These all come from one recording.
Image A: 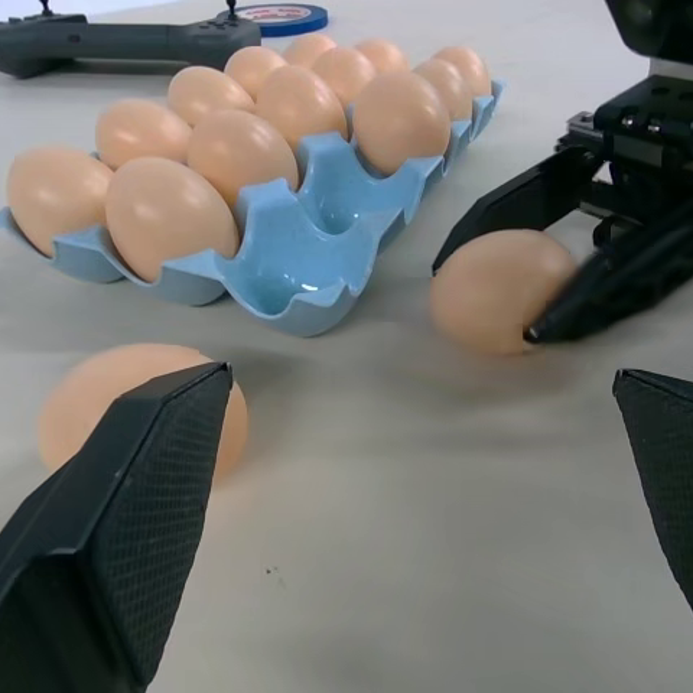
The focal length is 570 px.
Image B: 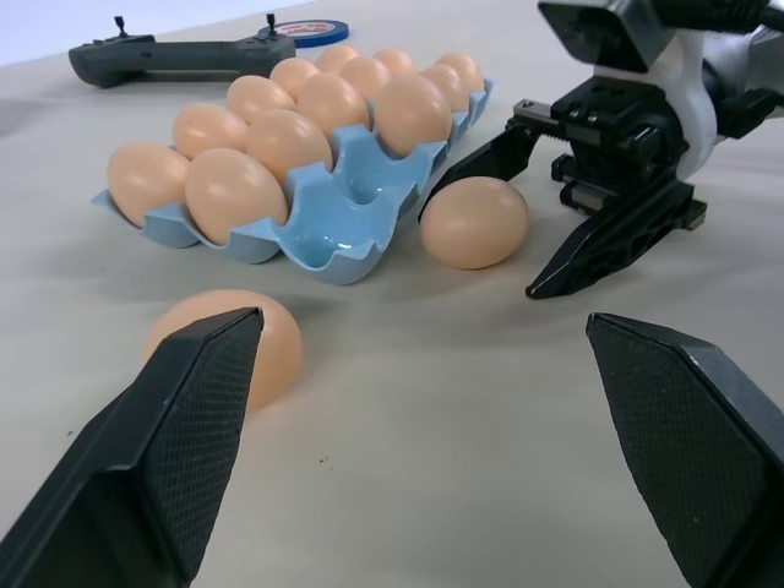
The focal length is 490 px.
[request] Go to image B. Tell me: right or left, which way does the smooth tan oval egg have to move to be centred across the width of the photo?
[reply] right
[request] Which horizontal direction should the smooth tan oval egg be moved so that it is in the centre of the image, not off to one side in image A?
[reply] left
